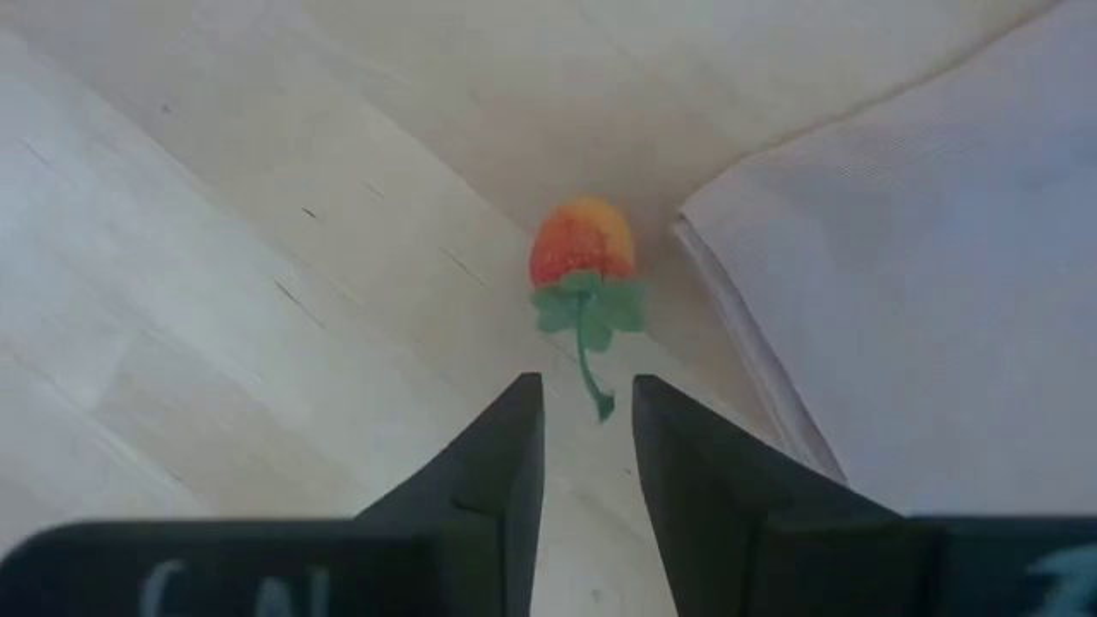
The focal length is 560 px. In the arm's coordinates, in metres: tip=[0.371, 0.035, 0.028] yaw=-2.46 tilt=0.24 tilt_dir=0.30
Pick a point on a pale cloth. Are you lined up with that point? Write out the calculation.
Pale cloth: pixel (893, 239)
Where the gripper would land: (620, 348)
Gap right in the image ~ 0.055 m
Gap up in the image ~ 0.031 m
Image right, in the arm's axes = (cos(yaw), sin(yaw)) = (cos(-2.46), sin(-2.46)) = (-0.777, -0.630)
Image up, in the arm's axes = (-sin(yaw), cos(yaw)) = (0.630, -0.777)
Move = gap right * image right + gap up * image up = 0.055 * (-0.777, -0.630) + 0.031 * (0.630, -0.777) = (-0.023, -0.059) m
Target = tip + move = (0.371, 0.035) + (-0.023, -0.059) = (0.348, -0.024) m
Length of the move = sqrt((-0.023)**2 + (-0.059)**2) = 0.063 m
Lined up (within 0.02 m)? 0.063 >= 0.02, so no
